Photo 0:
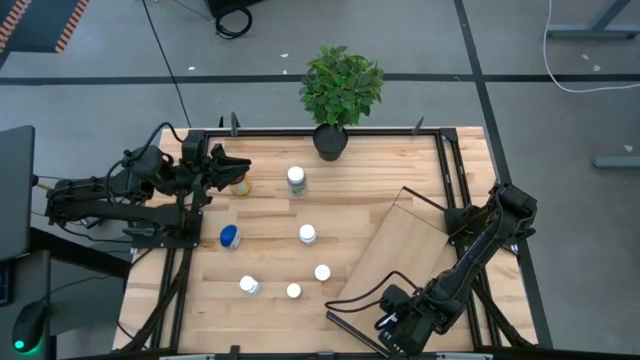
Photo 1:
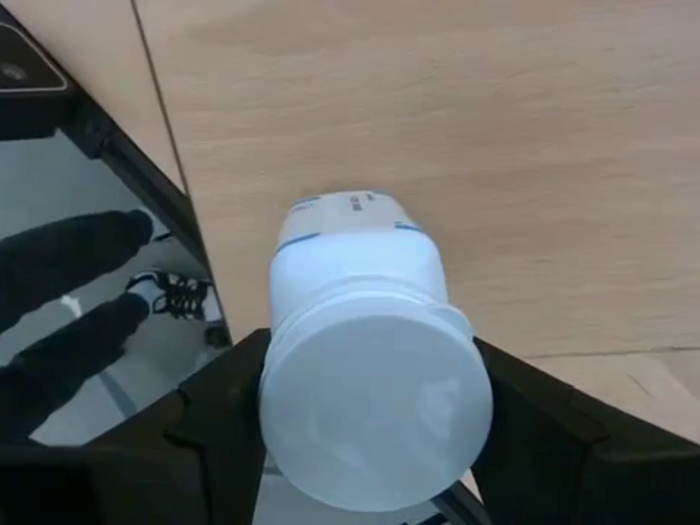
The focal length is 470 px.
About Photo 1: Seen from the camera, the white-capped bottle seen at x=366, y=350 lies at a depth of 3 in.
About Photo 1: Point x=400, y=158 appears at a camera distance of 6 in.
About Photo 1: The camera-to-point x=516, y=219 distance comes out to 6 in.
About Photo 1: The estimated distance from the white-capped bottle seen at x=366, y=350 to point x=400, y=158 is 3 in.
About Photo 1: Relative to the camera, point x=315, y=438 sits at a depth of 3 in.
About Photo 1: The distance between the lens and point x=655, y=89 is 5 in.
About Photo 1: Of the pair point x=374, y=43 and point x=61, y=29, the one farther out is point x=61, y=29.
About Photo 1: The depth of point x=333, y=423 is 3 in.
